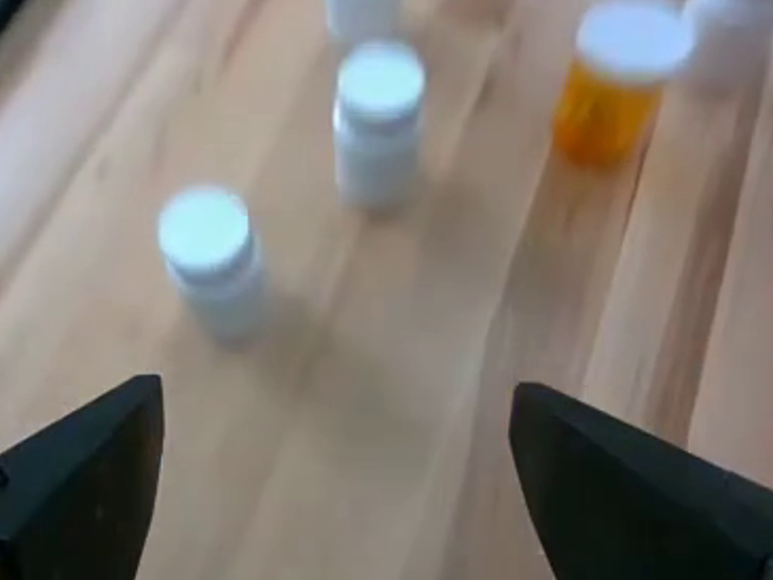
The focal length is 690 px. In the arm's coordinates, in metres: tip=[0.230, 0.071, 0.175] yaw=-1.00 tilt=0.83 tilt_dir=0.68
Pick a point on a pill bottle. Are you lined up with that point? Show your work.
Pill bottle: pixel (636, 37)
Going straight down, the gripper lands at: (368, 559)
Error right in the image: about 0.122 m
Error up in the image: about 0.192 m
Image right, in the arm's axes = (cos(yaw), sin(yaw)) = (cos(-1.00), sin(-1.00)) = (0.540, -0.841)
Image up, in the arm's axes = (-sin(yaw), cos(yaw)) = (0.841, 0.540)
Move = error right * image right + error up * image up = 0.122 * (0.540, -0.841) + 0.192 * (0.841, 0.540) = (0.227, 0.001) m
Goal = tip + move = (0.230, 0.071) + (0.227, 0.001) = (0.457, 0.072) m
Distance to move = sqrt(0.227^2 + 0.001^2) = 0.227 m
Lined up (within 0.02 m)? 0.227 >= 0.02, so no
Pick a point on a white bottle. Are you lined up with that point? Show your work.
White bottle: pixel (382, 79)
Going straight down, the gripper lands at: (368, 559)
Error right in the image: about 0.017 m
Error up in the image: about 0.174 m
Image right, in the arm's axes = (cos(yaw), sin(yaw)) = (cos(-1.00), sin(-1.00)) = (0.540, -0.841)
Image up, in the arm's axes = (-sin(yaw), cos(yaw)) = (0.841, 0.540)
Move = error right * image right + error up * image up = 0.017 * (0.540, -0.841) + 0.174 * (0.841, 0.540) = (0.156, 0.080) m
Goal = tip + move = (0.230, 0.071) + (0.156, 0.080) = (0.386, 0.151) m
Distance to move = sqrt(0.156^2 + 0.080^2) = 0.175 m
Lined up (within 0.02 m)? 0.175 >= 0.02, so no
